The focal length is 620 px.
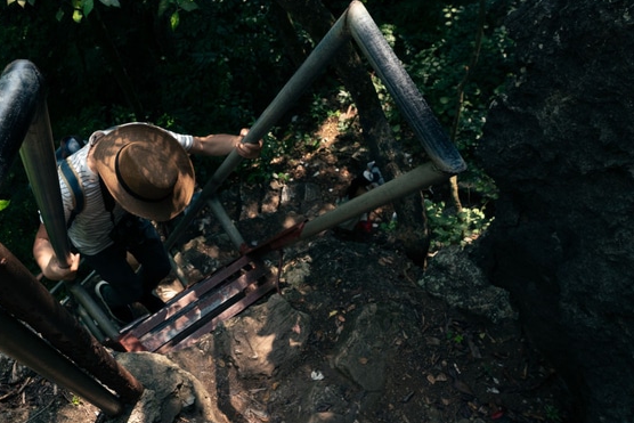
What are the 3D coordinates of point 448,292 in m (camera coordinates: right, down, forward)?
(0.98, 0.65, 5.27)

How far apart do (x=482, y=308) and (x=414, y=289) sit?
21.0 inches

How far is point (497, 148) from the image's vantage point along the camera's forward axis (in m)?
4.25

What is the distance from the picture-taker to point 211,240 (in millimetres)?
6600

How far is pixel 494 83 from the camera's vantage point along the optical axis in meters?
7.07

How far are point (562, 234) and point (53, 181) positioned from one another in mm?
3147

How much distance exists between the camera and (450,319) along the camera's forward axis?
16.8 ft

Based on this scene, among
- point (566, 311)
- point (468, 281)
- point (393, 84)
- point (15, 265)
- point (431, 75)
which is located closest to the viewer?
point (15, 265)

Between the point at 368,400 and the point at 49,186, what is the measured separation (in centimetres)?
317

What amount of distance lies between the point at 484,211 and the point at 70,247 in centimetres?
497

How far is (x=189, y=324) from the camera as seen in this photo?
4107 mm

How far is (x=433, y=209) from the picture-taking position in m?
6.24

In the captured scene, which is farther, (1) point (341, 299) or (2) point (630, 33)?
(1) point (341, 299)

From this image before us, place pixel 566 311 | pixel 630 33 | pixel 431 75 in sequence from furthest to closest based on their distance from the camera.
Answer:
pixel 431 75 → pixel 566 311 → pixel 630 33

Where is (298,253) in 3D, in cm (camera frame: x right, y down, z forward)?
(-21, 40, 590)

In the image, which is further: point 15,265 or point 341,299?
point 341,299

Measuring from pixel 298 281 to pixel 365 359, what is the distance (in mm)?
1068

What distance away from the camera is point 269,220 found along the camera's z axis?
7.18 metres

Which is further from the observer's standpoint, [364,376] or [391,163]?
[391,163]

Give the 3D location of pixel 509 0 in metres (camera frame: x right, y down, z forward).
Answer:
(1.92, -2.20, 7.33)

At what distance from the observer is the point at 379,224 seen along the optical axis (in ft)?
20.9

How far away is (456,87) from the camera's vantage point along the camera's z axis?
7023 millimetres

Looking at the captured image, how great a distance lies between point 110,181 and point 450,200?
3927mm
